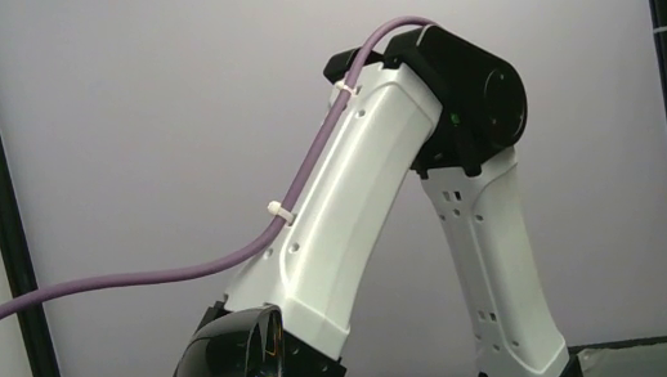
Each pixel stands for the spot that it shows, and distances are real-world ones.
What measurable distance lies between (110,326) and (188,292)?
154 millimetres

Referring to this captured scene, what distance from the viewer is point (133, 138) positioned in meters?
0.87

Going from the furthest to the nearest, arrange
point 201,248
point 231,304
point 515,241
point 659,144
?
point 201,248 → point 659,144 → point 515,241 → point 231,304

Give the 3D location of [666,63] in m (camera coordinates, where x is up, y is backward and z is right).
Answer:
(0.158, -0.692, 0.420)

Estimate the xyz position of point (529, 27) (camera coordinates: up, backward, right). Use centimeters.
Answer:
(21.6, -73.8, 26.3)

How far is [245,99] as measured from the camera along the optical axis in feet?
2.72

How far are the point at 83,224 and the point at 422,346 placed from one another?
567 mm

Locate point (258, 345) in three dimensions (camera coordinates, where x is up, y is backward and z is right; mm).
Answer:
(-73, -264, -35)

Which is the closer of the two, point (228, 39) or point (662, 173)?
point (662, 173)

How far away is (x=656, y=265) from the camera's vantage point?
752mm

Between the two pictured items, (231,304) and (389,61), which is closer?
(231,304)

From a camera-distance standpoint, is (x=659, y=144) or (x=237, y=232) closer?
(x=659, y=144)

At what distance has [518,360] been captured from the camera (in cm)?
43.7

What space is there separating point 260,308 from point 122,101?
695 mm

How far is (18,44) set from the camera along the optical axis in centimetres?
88.3

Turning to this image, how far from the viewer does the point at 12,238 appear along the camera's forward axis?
0.91 m

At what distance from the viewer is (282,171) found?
32.73 inches

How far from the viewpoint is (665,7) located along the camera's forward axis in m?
0.68

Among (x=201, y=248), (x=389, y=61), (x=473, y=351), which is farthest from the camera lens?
(x=201, y=248)

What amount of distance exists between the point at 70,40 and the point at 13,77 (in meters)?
0.12

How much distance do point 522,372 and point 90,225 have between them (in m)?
0.71

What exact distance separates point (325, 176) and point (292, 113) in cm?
50.8

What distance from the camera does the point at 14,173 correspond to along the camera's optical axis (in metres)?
0.92
